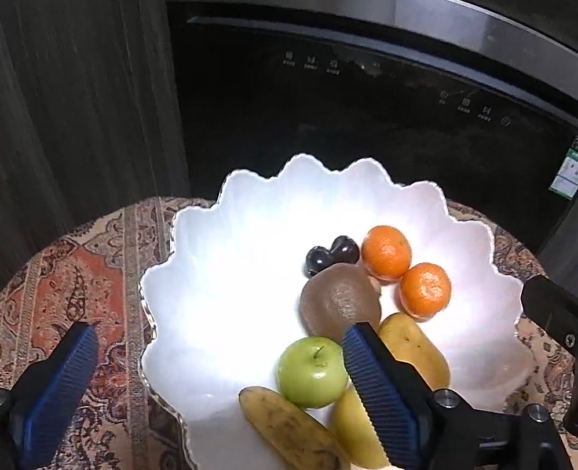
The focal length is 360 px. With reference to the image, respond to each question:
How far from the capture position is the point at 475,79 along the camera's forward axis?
33.5cm

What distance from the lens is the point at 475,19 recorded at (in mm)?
286

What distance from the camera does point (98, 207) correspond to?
0.465 metres

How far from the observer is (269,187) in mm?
308

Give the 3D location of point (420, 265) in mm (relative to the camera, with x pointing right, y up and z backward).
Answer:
(111, -25, -284)

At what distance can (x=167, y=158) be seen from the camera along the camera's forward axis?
584 millimetres

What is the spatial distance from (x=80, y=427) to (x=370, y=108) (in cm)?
44.2

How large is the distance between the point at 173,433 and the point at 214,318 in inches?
3.59

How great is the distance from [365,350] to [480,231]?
0.757 feet

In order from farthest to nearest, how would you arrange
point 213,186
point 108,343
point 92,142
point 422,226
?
point 213,186, point 92,142, point 422,226, point 108,343

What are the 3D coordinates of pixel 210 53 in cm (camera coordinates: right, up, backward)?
(-9.6, 24.3, -42.4)

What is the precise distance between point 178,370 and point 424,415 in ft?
0.550

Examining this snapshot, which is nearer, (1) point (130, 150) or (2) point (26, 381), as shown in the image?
(2) point (26, 381)

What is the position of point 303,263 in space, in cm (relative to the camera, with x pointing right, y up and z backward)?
(1.3, -2.5, -30.9)

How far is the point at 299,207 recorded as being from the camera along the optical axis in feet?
1.041

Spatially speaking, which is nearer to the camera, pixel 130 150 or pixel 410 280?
pixel 410 280

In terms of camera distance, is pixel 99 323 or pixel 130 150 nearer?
pixel 99 323

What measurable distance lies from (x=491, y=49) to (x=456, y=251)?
8.72 inches

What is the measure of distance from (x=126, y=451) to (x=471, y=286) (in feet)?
0.980

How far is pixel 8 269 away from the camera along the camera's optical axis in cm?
32.9

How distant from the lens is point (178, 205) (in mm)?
368

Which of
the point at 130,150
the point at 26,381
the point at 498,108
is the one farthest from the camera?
the point at 130,150

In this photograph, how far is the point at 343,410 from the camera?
0.660ft
